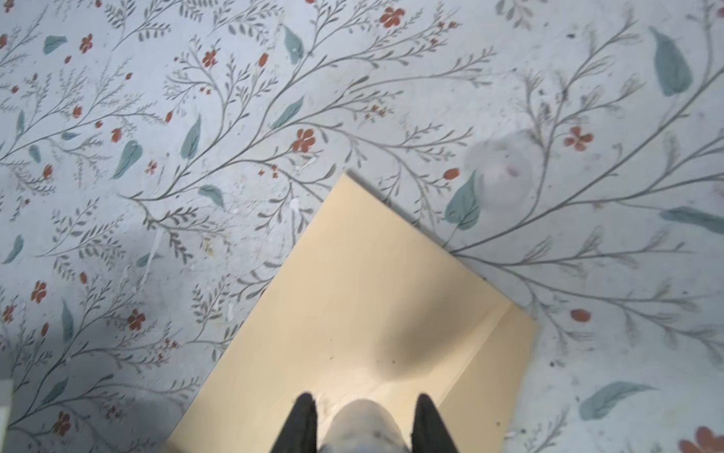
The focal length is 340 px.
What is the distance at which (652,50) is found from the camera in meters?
0.162

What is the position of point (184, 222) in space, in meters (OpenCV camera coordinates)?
(-0.122, -0.003, 0.238)

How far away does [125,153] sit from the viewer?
266 millimetres

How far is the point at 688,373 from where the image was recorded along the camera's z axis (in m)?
0.142

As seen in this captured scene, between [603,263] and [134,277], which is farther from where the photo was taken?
[134,277]

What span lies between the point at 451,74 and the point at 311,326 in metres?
0.156

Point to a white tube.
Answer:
[364, 448]

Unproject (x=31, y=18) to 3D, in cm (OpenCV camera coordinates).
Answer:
(-32.5, -19.2, 33.5)

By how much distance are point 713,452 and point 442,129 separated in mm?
173

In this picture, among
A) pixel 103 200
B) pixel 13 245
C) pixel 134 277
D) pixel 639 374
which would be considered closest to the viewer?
pixel 639 374

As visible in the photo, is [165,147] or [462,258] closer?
[462,258]

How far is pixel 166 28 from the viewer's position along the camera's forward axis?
10.72 inches

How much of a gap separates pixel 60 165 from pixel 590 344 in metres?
0.391

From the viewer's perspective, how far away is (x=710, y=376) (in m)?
0.140

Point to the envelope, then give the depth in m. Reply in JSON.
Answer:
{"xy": [359, 290], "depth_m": 0.189}

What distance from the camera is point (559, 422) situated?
154 millimetres

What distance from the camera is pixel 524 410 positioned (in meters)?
0.159

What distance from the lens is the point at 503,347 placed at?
164 millimetres

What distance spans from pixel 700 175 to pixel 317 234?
187 mm
